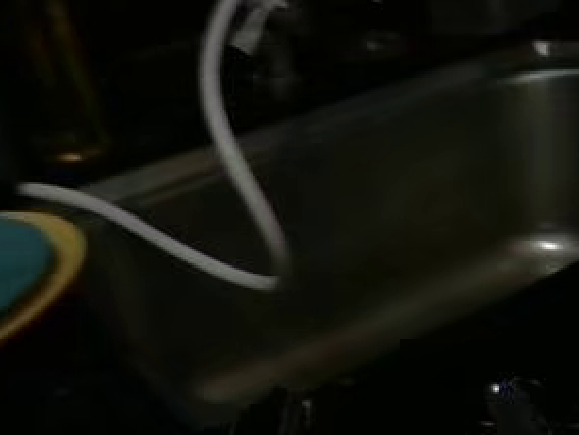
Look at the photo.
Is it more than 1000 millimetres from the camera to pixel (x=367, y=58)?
No

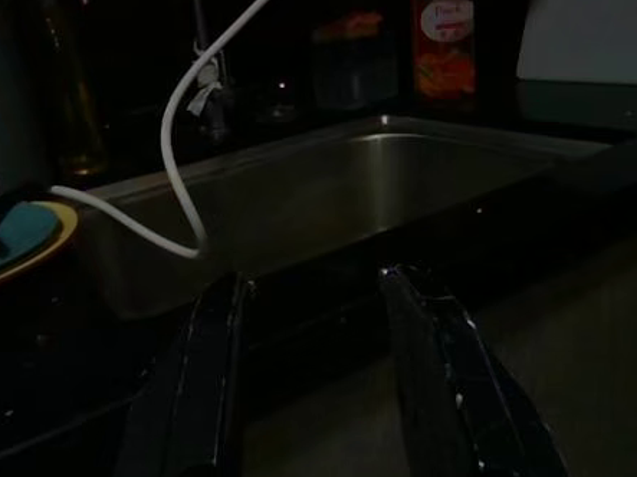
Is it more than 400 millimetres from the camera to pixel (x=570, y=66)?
Yes

